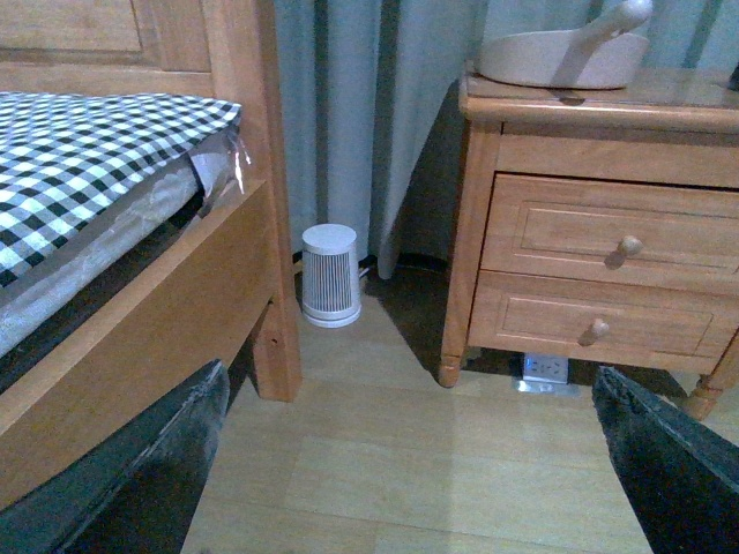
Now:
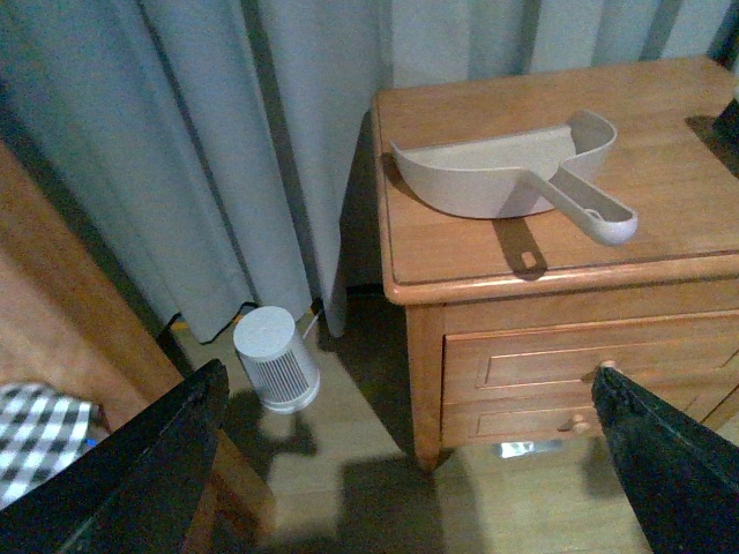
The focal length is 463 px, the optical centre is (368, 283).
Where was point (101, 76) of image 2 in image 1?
hidden
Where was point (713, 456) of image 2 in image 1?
on the gripper
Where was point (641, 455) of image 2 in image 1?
on the gripper
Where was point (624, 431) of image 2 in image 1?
on the gripper
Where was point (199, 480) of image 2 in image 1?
on the gripper
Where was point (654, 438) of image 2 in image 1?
on the gripper
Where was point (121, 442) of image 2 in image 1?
on the gripper
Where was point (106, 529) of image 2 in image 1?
on the gripper
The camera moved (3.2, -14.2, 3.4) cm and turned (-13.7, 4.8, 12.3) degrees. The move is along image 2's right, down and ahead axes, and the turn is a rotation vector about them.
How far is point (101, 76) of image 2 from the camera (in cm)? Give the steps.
In image 1: hidden, so can't triangulate
Estimated depth ≈ 60.1 cm
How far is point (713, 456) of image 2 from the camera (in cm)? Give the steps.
In image 1: it moves with the camera, so can't triangulate
Estimated depth ≈ 7.2 cm
